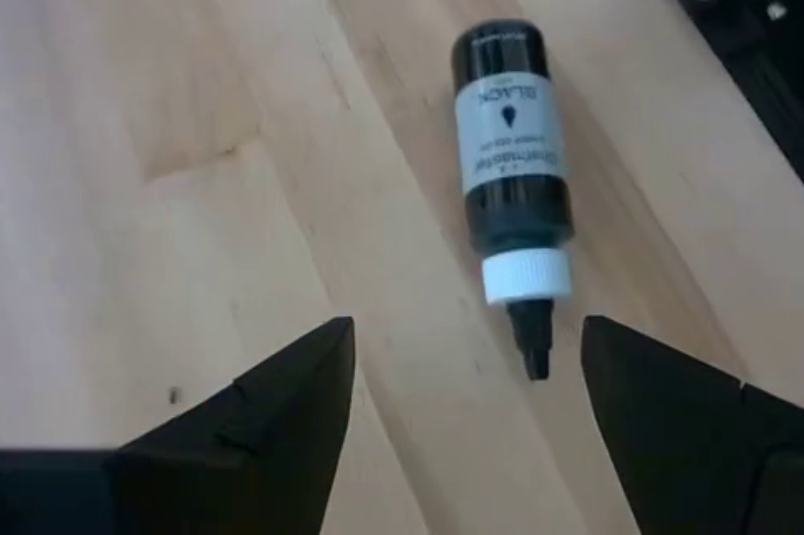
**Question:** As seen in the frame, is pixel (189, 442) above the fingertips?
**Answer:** no

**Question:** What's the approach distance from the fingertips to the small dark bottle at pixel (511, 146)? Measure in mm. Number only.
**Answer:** 75

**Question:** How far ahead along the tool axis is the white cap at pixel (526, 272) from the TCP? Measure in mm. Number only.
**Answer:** 55

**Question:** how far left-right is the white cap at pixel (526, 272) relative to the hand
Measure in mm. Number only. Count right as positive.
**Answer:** 21

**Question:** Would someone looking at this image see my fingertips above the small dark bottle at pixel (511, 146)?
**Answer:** no

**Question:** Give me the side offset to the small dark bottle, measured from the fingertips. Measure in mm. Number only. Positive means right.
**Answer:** 18

